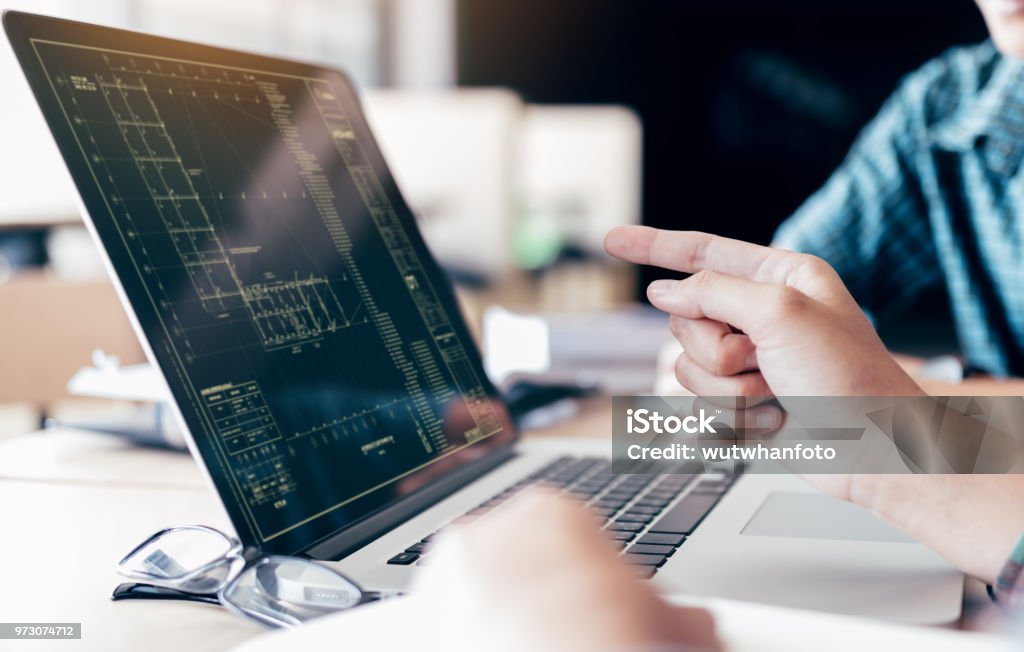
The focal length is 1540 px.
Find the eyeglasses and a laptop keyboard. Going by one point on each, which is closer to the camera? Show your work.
Eyeglasses: at (233, 578), depth ≈ 62.8 cm
Laptop keyboard: at (619, 503), depth ≈ 75.0 cm
Compare the depths: 62.8 < 75.0
Answer: eyeglasses
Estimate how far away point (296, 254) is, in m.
0.732
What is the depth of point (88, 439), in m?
0.942
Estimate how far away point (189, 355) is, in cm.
65.4
